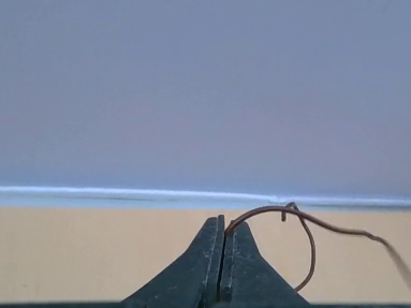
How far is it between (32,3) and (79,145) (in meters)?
0.178

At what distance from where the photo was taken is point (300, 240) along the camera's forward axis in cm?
60.7

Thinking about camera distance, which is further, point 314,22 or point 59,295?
point 314,22

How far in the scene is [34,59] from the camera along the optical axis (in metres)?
0.458

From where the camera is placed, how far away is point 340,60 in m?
0.531

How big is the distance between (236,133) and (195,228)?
142 mm

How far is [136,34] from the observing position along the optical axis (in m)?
0.460

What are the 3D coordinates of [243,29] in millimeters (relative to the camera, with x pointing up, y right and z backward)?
(139, 43, -478)

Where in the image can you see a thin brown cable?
(314, 254)

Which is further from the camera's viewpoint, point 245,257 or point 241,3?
point 241,3

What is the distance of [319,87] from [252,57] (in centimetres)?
10.9

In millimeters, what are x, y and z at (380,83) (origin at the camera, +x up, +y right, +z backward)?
(98, 243, -568)

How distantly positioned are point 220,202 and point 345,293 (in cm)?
22.3

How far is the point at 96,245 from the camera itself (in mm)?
521

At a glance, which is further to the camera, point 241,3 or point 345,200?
point 345,200

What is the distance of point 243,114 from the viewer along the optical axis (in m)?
0.558

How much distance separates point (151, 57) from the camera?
481 mm

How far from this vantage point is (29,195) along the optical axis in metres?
0.560
